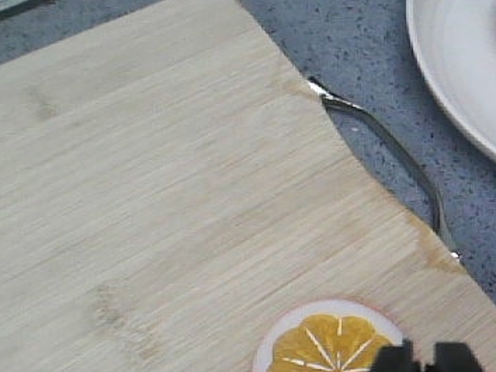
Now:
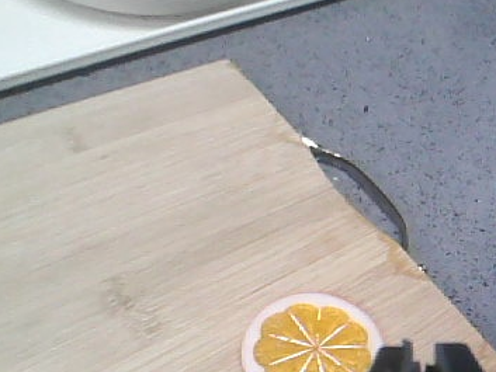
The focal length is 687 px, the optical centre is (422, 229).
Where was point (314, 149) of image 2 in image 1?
[326, 99]
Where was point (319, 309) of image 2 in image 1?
[340, 321]
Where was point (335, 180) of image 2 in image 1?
[352, 136]
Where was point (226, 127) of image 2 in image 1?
[220, 75]
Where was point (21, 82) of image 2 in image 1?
out of view
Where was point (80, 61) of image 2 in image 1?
out of view
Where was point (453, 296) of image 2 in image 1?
[492, 284]
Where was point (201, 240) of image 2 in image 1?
[198, 233]
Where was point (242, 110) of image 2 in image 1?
[238, 51]
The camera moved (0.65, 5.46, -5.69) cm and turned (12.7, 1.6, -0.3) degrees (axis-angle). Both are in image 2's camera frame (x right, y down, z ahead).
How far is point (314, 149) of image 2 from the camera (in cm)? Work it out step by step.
Match in image 1: (326, 99)
Lens distortion: small
Without the rotation = (326, 99) rotated by (-12.7, -1.6, 0.3) degrees = (308, 252)
Parallax in y = 252 - 149 = 103 px
Pixels from centre = 252 - 229 = 23 px
Depth = (focal length * move down - pixels from centre * move ahead) / parallax = (687 * 5.46 - 23 * (-5.69)) / 103 = (3751.02 - (-130.87)) / 103 = 3881.89 / 103 = 37.7 cm
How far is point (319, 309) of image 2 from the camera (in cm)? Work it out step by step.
Match in image 1: (340, 321)
Lens distortion: small
Without the rotation = (340, 321) rotated by (-12.7, -1.6, 0.3) degrees = (314, 484)
Parallax in y = 484 - 309 = 175 px
Pixels from centre = 484 - 229 = 255 px
Depth = (focal length * move down - pixels from centre * move ahead) / parallax = (687 * 5.46 - 255 * (-5.69)) / 175 = (3751.02 - (-1450.95)) / 175 = 5201.97 / 175 = 29.7 cm
